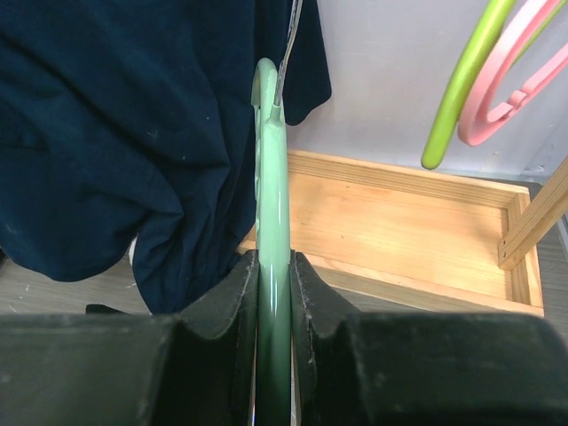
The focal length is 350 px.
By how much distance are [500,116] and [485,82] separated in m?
0.051

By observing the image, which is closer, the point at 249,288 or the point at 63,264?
the point at 249,288

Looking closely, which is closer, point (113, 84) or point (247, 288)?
point (247, 288)

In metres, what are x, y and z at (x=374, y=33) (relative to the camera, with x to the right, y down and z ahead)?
(0.148, -0.283, 0.533)

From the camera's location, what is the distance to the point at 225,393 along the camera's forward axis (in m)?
0.062

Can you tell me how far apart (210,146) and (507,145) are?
1.788 ft

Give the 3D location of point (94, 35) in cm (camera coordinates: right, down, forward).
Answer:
(-16.4, -16.1, 30.7)

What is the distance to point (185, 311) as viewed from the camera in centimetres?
8.5

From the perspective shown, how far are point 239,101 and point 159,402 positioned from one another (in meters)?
0.454

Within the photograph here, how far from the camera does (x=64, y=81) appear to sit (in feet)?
1.008

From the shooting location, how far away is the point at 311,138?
712 millimetres

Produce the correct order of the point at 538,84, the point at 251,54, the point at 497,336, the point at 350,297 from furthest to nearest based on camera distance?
the point at 350,297 → the point at 251,54 → the point at 538,84 → the point at 497,336

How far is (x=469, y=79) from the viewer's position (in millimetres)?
159

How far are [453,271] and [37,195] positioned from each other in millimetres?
549

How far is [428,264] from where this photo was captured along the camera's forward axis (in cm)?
54.5

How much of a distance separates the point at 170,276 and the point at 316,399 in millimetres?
415

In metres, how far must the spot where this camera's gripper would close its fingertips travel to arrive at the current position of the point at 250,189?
0.384

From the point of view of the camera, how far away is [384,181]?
0.639 metres

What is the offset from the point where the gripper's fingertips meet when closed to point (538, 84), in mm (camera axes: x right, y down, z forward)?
(158, -97, 58)

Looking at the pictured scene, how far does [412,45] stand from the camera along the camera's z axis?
0.536 meters

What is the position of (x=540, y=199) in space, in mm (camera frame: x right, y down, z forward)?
(334, -23, 441)

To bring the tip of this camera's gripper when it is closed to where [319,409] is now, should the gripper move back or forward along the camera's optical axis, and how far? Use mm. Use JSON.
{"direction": "back", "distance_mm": 89}

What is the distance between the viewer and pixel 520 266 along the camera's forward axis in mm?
493

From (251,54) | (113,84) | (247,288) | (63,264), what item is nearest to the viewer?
(247,288)

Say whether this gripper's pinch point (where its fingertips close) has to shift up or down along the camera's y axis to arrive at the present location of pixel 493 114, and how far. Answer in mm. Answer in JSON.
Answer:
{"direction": "up", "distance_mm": 73}

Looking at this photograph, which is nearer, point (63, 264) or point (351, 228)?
point (63, 264)

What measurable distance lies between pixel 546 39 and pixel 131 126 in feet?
1.874
